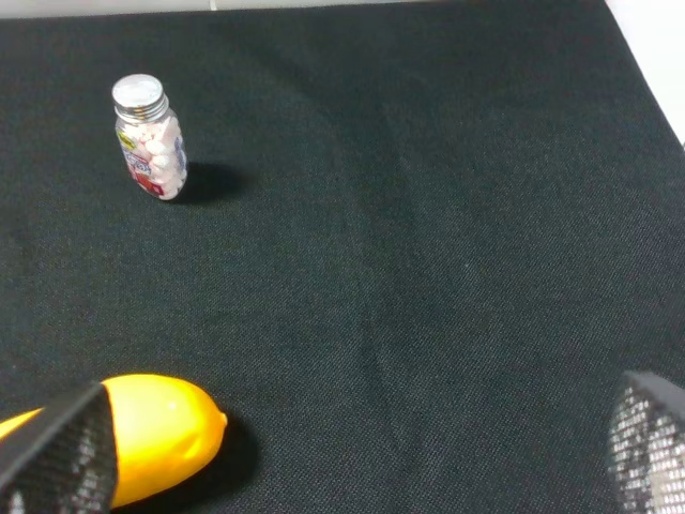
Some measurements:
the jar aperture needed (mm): 41
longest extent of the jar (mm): 87
